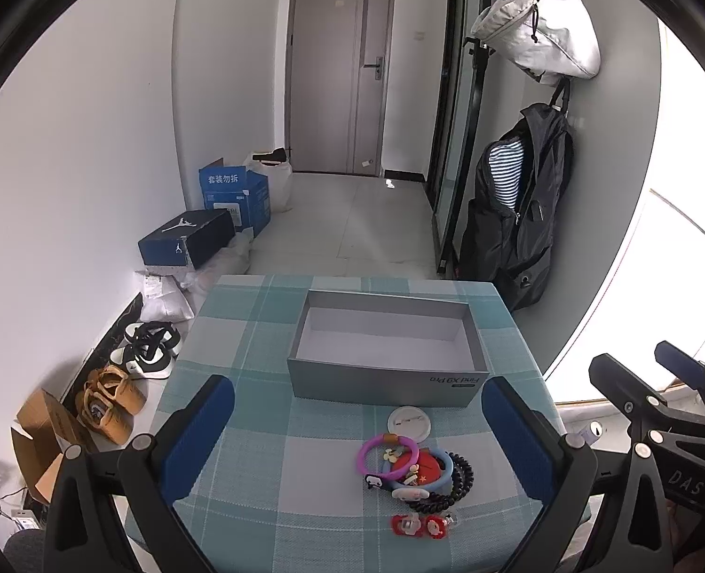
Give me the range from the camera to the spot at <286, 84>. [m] 1.955 m
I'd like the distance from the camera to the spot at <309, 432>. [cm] 24.3 cm
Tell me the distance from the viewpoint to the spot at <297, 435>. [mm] 239 mm
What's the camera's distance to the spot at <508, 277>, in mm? 503 mm
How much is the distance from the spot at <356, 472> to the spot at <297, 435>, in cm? 6.3 cm
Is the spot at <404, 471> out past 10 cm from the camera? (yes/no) Yes
